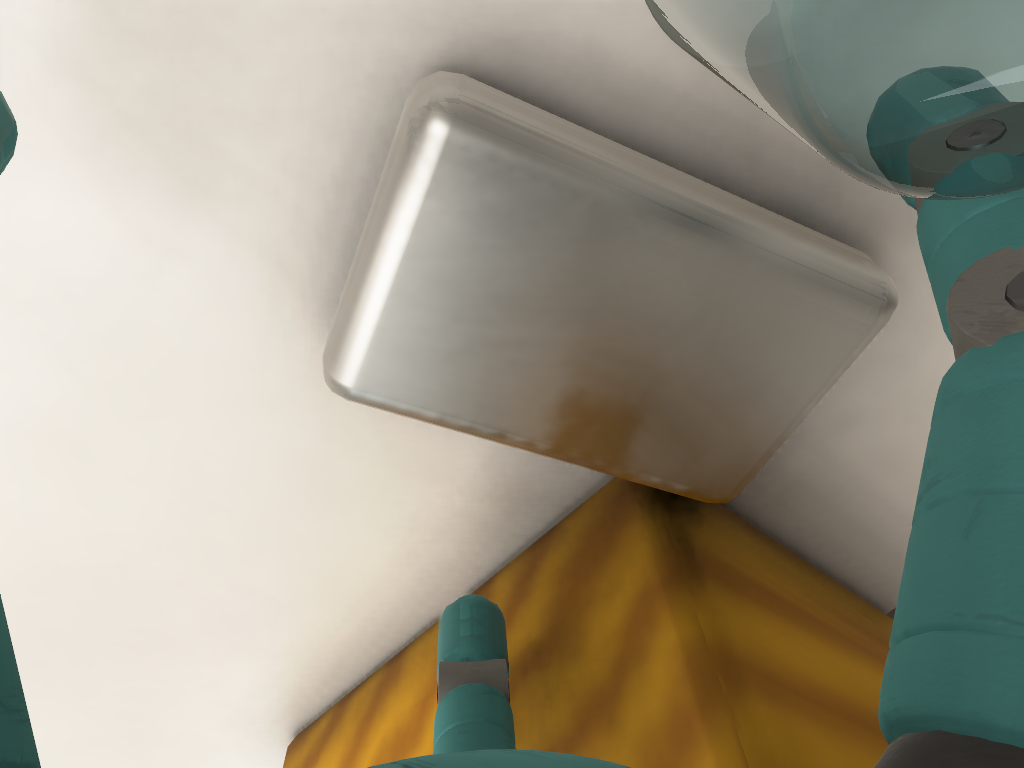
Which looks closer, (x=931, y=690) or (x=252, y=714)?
(x=931, y=690)

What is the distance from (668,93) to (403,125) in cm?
6.9

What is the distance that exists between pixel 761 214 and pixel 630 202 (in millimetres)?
39

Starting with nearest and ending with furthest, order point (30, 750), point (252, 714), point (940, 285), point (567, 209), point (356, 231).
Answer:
point (30, 750) → point (940, 285) → point (567, 209) → point (356, 231) → point (252, 714)

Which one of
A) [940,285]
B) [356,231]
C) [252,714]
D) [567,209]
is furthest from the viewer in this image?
[252,714]

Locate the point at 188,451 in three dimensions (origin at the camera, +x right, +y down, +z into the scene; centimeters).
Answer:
(-10.9, 2.3, 23.2)

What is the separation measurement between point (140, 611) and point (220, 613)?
3.1cm

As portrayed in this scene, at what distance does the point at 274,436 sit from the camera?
231 millimetres

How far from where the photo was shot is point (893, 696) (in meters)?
0.07

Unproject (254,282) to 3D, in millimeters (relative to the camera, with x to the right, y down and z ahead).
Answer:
(-73, -29, 197)

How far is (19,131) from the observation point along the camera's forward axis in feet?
0.55

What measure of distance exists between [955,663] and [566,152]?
123mm

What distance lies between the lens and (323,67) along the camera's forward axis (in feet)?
0.54

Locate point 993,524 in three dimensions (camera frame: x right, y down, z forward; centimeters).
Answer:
(4.6, 1.4, 6.7)

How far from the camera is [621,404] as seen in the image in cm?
19.4

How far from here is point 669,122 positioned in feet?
0.58

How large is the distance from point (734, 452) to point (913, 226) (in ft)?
0.27

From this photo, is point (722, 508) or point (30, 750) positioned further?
point (722, 508)

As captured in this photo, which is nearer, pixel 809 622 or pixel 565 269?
pixel 565 269

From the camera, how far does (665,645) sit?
0.620ft

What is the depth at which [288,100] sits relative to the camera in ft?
0.55

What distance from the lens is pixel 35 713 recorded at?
31.9 centimetres

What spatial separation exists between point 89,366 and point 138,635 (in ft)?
0.46
